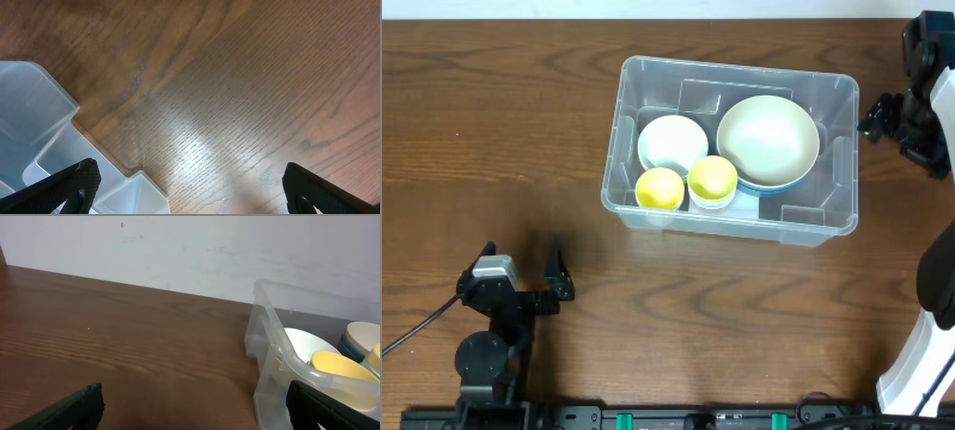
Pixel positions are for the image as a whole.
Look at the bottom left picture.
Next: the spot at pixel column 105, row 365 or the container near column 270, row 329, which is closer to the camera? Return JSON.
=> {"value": "container near column 270, row 329"}
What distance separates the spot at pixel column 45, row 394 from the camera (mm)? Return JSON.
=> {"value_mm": 259}
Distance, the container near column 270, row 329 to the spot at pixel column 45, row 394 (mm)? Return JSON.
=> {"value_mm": 315}
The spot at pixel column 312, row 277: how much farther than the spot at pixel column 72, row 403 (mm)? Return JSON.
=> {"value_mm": 504}
